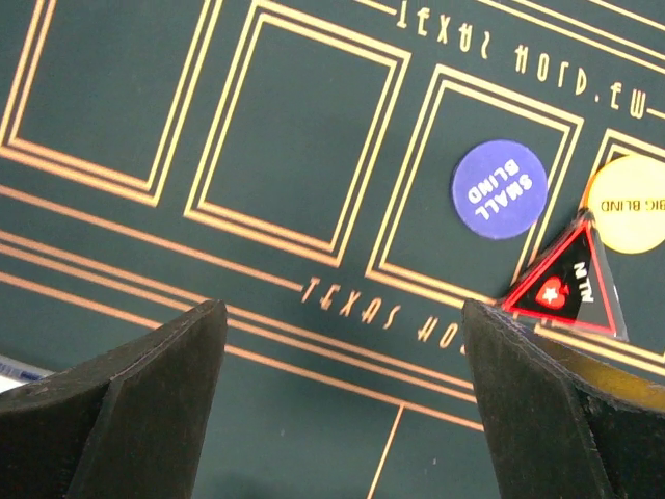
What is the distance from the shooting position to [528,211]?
0.217 metres

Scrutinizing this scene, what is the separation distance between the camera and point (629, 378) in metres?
0.084

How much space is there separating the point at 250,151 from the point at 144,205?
57mm

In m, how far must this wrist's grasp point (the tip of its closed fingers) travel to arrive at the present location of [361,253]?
0.079

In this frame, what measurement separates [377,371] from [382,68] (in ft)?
0.486

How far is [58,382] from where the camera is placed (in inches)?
3.30

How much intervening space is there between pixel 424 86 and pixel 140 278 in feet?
0.541

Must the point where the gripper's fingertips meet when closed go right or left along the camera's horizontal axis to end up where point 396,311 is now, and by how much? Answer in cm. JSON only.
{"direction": "right", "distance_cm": 2.9}

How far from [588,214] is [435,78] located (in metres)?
0.099

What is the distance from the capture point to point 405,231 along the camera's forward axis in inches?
8.69

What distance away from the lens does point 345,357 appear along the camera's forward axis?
0.735 ft

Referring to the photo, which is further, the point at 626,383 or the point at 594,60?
the point at 594,60

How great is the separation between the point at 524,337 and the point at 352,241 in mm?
122

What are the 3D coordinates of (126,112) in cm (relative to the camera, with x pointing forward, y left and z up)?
(21.5, 9.7, 6.4)

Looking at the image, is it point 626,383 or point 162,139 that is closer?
point 626,383

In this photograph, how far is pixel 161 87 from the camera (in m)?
0.214

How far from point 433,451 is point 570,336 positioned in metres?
0.092

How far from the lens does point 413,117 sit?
0.713 ft

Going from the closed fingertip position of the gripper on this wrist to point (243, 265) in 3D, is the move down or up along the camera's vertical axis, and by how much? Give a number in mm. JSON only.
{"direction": "up", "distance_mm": 20}

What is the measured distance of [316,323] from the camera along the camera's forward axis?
223 mm

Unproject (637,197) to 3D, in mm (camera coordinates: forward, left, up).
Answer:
(218, -152, 26)

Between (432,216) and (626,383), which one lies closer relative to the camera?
(626,383)

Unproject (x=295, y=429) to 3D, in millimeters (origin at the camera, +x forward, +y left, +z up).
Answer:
(226, 18, -91)

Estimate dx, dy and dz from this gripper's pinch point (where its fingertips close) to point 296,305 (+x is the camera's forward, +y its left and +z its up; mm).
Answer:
(74, 20, 1)

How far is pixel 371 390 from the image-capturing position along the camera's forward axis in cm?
22.6
